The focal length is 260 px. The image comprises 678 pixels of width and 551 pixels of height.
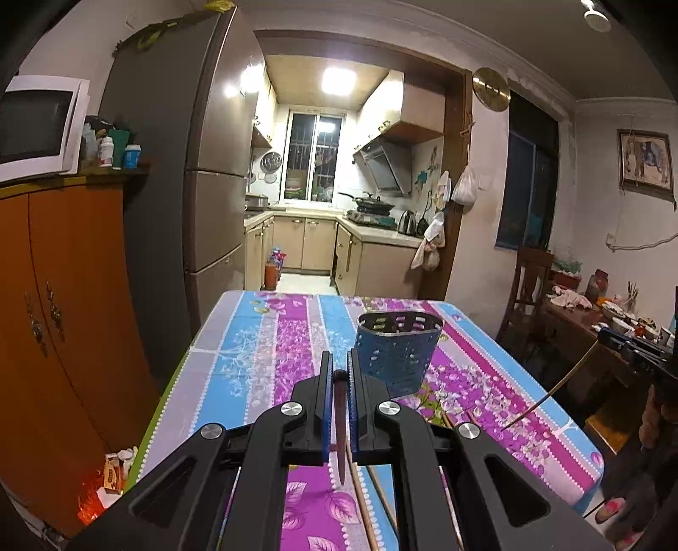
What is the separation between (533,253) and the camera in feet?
5.471

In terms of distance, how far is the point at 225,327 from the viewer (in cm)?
57.3

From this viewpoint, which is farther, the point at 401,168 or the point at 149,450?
the point at 401,168

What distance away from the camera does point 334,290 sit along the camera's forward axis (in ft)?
9.826

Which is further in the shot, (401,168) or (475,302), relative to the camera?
(401,168)

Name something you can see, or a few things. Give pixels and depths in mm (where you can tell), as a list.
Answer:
- dark chopstick [340,428]
- tabletop [254,360]: 478 mm

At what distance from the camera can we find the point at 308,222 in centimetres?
317.1

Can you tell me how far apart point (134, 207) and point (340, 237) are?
7.059 feet

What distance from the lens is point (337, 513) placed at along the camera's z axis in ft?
0.723

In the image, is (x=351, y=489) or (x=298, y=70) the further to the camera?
(x=298, y=70)

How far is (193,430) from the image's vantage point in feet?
0.970

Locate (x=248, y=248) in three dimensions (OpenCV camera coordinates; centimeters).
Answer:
(-65.1, -29.7, 182.0)

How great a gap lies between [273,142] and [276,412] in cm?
375.7

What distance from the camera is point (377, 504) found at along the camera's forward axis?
0.766 feet

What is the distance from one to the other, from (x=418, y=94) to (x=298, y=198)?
2423 millimetres

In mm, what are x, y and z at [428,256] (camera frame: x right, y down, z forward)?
(617, -223, 1702)

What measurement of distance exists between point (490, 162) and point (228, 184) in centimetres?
163.9

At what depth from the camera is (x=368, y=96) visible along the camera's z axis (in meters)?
2.472
